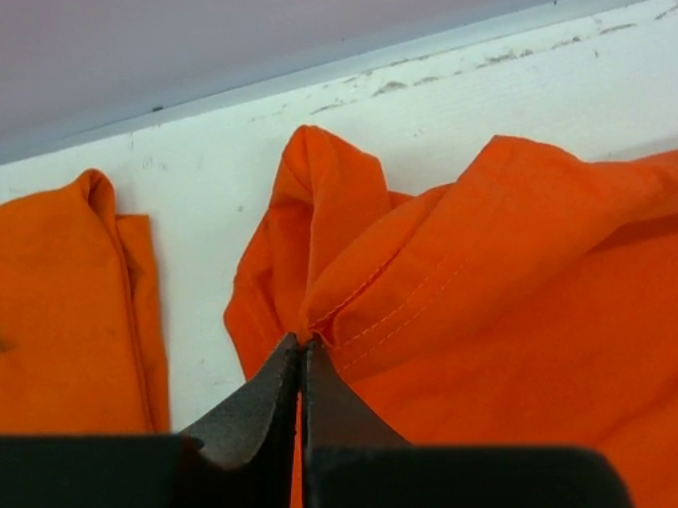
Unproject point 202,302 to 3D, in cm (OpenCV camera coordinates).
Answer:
(-8.6, 3.0, 32.3)

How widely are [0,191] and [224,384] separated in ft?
0.693

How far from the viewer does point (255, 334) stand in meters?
0.312

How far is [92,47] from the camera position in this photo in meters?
0.306

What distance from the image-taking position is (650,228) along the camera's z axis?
0.286 metres

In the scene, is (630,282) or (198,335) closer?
(630,282)

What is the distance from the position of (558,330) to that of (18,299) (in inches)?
12.47

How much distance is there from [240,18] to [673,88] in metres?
0.263

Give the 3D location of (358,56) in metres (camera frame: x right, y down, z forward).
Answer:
(0.013, -0.130, 0.352)

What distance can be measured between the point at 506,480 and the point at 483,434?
261mm

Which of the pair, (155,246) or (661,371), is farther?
(155,246)

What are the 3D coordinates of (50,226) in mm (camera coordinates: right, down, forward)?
(-175, -17, 310)

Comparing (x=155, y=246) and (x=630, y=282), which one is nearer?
(x=630, y=282)

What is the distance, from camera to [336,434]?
79mm

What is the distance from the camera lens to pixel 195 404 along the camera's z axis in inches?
12.17

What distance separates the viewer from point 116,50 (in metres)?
0.312

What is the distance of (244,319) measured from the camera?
316mm

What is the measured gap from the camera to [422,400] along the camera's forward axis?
274mm

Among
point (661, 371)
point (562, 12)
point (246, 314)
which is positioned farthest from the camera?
point (562, 12)

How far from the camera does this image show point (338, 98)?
34.5 centimetres

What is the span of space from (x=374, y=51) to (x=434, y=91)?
5.0cm

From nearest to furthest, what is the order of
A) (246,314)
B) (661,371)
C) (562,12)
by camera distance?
(661,371) → (246,314) → (562,12)

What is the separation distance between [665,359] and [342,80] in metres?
0.250
